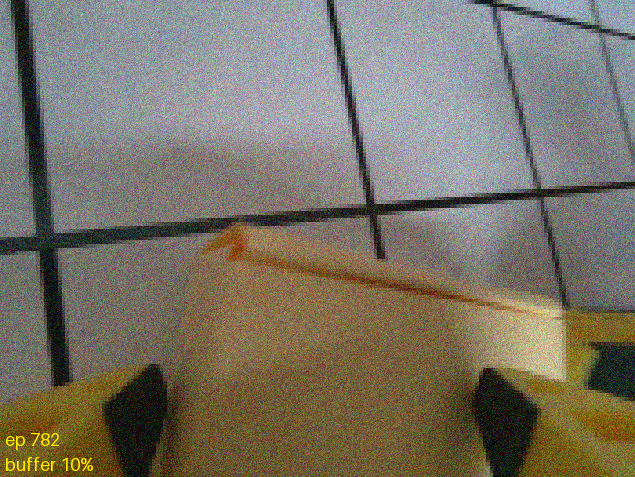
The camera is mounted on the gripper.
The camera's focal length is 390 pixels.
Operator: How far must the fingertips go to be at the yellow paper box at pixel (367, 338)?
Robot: The gap is 20 mm.
